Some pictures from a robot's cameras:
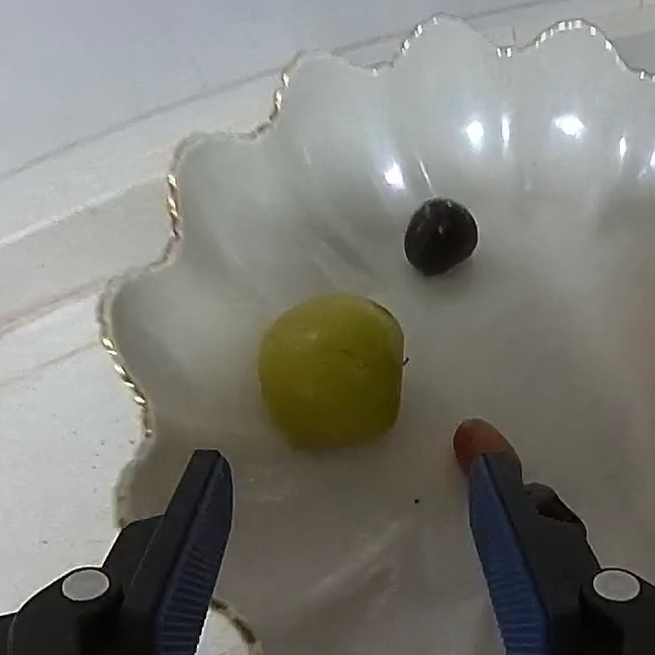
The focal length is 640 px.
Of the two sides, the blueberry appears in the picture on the right.
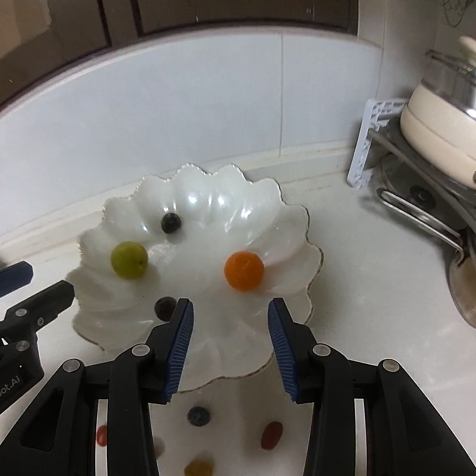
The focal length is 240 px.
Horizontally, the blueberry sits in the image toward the left.
